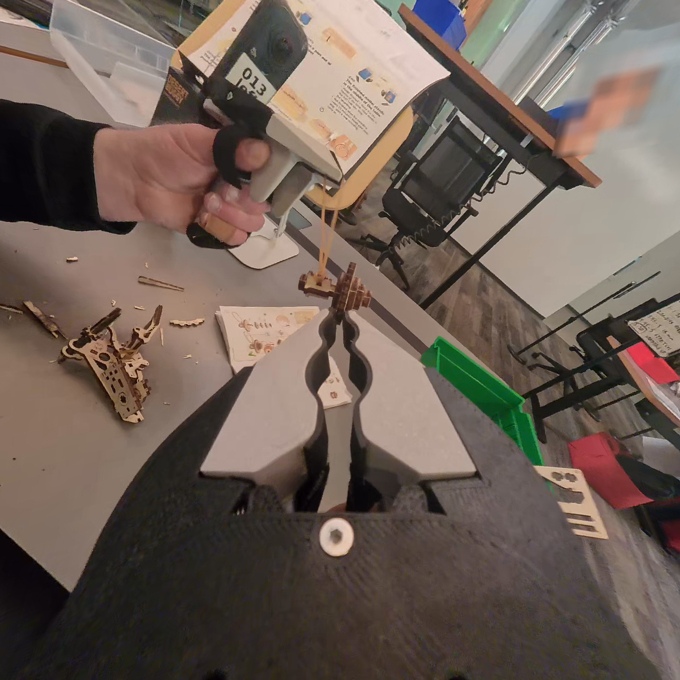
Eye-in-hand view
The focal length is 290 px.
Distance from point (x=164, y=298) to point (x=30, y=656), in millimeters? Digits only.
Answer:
324
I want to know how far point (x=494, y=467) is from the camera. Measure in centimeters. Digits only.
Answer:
6.5
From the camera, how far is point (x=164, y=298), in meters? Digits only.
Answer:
0.379
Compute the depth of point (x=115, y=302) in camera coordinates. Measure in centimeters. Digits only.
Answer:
34.0
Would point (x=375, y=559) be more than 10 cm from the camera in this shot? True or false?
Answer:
false
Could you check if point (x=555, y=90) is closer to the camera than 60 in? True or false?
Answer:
false
